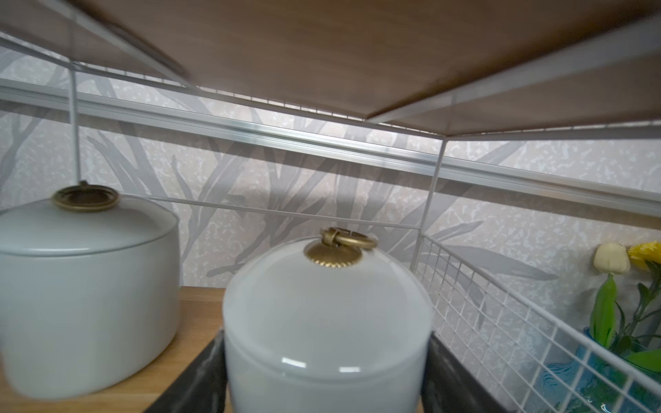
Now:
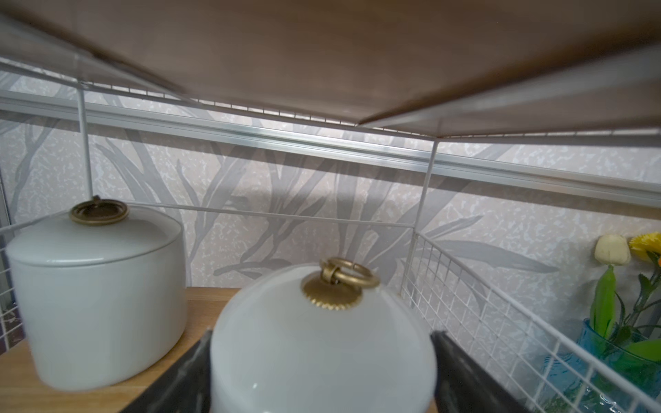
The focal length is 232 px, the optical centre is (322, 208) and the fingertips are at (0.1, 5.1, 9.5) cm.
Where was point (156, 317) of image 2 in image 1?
[147, 316]
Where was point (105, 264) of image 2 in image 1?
[93, 255]
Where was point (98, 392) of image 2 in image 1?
[77, 401]
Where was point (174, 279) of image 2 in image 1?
[168, 275]
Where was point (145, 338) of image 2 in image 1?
[136, 339]
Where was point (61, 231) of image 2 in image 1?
[42, 217]
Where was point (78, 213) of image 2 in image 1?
[62, 198]
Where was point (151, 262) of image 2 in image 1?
[144, 254]
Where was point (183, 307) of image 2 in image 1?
[176, 306]
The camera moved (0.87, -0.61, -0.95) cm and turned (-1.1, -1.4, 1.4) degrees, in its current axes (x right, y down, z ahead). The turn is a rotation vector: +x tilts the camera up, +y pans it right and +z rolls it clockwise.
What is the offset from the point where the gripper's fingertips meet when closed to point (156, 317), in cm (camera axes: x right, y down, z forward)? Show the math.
Same point in image 1: (147, 316)
Lens distortion: small
With the camera's turn undone = (147, 316) rotated by (1.1, 1.4, -1.4) degrees = (160, 313)
Disparity in x = 160 - 156 = 4 px, too small to triangulate
Estimated depth ≈ 14.1 cm
Right of the camera ≈ -10.1 cm
Down from the camera ≈ 6.2 cm
Offset = (right, down, depth) - fingertips = (-10.1, 6.2, 14.1) - (0.1, 5.1, 9.5) = (-10.2, 1.1, 4.6) cm
Between the fingers? no
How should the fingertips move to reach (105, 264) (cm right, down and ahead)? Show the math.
Same point in image 1: (93, 255)
Lens distortion: small
With the camera's turn undone = (93, 255) rotated by (1.1, 1.4, -1.4) degrees = (106, 255)
Disparity in y = 255 - 264 = -9 px, too small to triangulate
Estimated depth ≈ 11.5 cm
Right of the camera ≈ -10.8 cm
Down from the camera ≈ 2.6 cm
Offset = (right, down, depth) - fingertips = (-10.8, 2.6, 11.5) - (0.1, 5.1, 9.5) = (-10.9, -2.5, 2.0) cm
Between the fingers? no
